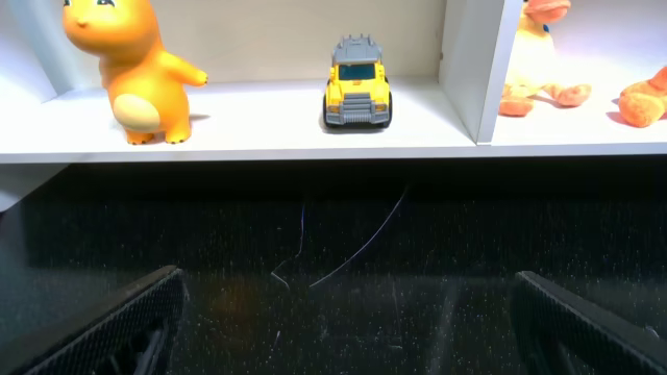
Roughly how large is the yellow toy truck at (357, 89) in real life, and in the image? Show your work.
Actual size ≈ 8.3 cm
Endpoints: (357, 38), (357, 124)
Size in pixels = 124 − 38 = 86 px
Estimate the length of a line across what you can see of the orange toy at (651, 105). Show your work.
Actual size ≈ 4.0 cm
Endpoints: (639, 82), (659, 119)
Size in pixels = √((659 − 639)² + (119 − 82)²) = 42 px
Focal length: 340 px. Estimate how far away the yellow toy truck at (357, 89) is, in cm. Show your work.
Depth = focal length × actual size / size in pixels = 340 × 8.3 / 86 = 32.8 cm
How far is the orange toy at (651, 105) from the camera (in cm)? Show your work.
Depth = focal length × actual size / size in pixels = 340 × 4.0 / 42 = 32.4 cm
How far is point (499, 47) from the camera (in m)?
0.26
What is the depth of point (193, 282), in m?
0.30
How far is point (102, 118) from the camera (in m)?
0.40
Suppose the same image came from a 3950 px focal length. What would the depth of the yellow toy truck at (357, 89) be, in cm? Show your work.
Depth = focal length × actual size / size in pixels = 3950 × 8.3 / 86 = 381.2 cm
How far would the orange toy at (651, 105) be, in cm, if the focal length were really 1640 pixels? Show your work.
Depth = focal length × actual size / size in pixels = 1640 × 4.0 / 42 = 156.2 cm
